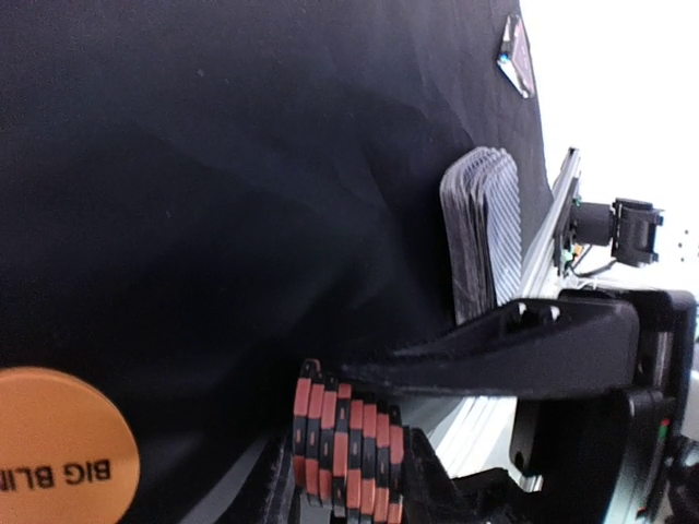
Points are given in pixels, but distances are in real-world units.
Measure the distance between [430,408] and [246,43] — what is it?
0.18 meters

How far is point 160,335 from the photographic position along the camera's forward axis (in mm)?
75

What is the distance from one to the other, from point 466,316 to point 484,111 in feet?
0.39

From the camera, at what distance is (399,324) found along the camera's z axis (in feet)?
0.49

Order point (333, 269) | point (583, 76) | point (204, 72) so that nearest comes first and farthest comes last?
point (204, 72), point (333, 269), point (583, 76)

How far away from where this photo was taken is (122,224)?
0.219ft

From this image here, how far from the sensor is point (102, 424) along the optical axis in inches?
2.46

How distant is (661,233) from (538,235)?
214 millimetres

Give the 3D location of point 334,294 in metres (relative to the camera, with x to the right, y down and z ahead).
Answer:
(-0.004, 0.012, 0.117)

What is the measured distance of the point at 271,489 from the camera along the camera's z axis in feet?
0.20

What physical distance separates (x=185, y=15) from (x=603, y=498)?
0.16 m

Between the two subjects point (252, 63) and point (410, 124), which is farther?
point (410, 124)

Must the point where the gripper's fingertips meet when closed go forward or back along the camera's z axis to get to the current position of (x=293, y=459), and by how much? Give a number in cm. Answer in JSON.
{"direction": "back", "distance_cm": 1.9}

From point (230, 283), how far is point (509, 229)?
0.14 m

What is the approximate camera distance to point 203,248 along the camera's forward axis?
8.2 centimetres

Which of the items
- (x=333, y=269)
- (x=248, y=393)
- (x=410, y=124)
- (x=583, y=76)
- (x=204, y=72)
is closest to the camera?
(x=204, y=72)

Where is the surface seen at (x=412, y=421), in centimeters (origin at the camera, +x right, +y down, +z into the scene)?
(3.3, 8.1, 17.0)

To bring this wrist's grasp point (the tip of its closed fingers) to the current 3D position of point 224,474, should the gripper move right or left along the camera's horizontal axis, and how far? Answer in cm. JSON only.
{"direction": "left", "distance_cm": 3.5}

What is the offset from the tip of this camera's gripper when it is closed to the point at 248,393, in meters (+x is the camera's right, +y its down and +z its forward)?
(-0.027, -0.014, 0.002)

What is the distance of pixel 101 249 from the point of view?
0.209 feet

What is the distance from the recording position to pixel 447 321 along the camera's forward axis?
183mm

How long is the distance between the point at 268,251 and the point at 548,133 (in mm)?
370

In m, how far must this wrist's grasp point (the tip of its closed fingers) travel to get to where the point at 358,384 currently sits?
0.02

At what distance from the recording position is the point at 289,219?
0.330 ft

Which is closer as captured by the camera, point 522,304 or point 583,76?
point 522,304

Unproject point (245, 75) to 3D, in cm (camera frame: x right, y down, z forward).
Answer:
(-2.5, -4.5, 8.3)

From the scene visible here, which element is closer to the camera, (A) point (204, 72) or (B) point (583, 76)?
(A) point (204, 72)
